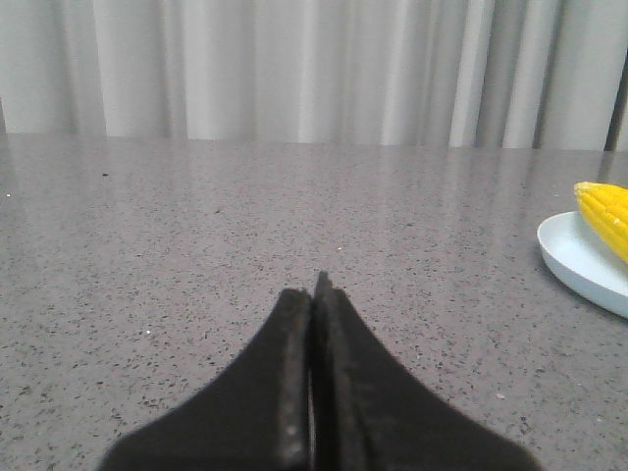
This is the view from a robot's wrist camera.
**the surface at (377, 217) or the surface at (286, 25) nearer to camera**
surface at (377, 217)

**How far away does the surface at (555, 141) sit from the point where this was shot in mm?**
785

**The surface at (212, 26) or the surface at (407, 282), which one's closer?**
surface at (407, 282)

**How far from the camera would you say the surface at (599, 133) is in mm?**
758

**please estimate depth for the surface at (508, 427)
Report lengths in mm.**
218

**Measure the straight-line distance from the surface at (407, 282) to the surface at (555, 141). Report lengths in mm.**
575

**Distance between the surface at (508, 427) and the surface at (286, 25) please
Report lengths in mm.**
635

